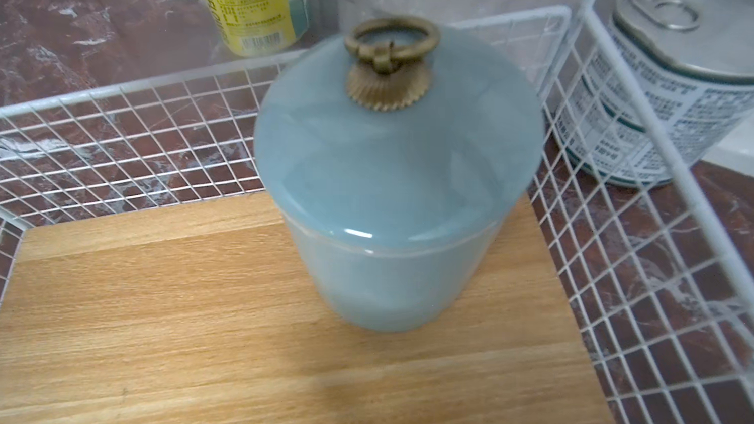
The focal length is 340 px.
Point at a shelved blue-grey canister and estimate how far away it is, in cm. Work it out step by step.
Location: (401, 122)
Endpoints: (268, 90), (497, 231)
Size in pixels = √((497 - 268)² + (231 - 90)²) = 269 px
Physical size ≈ 7.5 cm
Distance = focal length × physical size / size in pixels = 340 × 7.5 / 269 = 9.5 cm
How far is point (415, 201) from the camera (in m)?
0.085
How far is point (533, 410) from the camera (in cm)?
13.9
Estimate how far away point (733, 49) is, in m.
0.136
